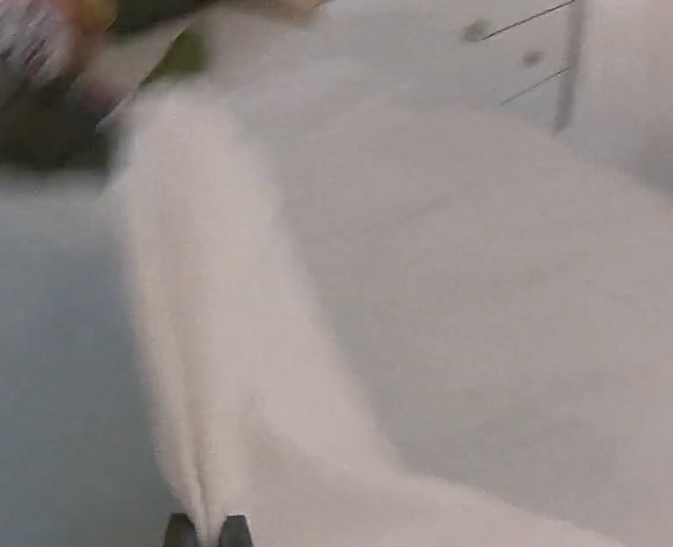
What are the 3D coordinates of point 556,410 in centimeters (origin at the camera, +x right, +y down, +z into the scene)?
(10.4, 5.9, 29.7)

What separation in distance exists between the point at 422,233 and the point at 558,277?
0.080 metres

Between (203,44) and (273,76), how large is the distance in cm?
9.6

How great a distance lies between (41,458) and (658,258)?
357 millimetres

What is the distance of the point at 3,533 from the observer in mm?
249

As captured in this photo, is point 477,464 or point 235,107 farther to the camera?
point 235,107

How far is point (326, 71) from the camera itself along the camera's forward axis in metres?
0.531

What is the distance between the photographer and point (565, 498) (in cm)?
26.4

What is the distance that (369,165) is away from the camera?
0.433m

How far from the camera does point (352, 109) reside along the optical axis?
1.589 ft

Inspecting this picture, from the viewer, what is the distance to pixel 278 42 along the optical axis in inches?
22.79

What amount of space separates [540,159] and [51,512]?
367mm

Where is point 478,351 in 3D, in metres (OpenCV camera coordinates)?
(0.070, 0.036, 0.321)

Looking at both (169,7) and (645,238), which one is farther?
(169,7)

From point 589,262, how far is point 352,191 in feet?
0.485

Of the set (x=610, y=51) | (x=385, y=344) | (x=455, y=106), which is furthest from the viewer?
(x=610, y=51)

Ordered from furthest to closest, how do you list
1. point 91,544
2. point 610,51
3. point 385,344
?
point 610,51 → point 385,344 → point 91,544

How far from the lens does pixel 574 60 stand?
39.65 inches

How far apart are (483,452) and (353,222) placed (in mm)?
161

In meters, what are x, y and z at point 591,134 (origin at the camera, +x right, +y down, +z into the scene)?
(0.443, -0.252, 1.083)

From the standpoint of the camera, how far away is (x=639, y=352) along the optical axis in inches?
12.66

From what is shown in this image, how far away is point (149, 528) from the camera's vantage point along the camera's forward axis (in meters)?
0.253

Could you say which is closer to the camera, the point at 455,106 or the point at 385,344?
the point at 385,344
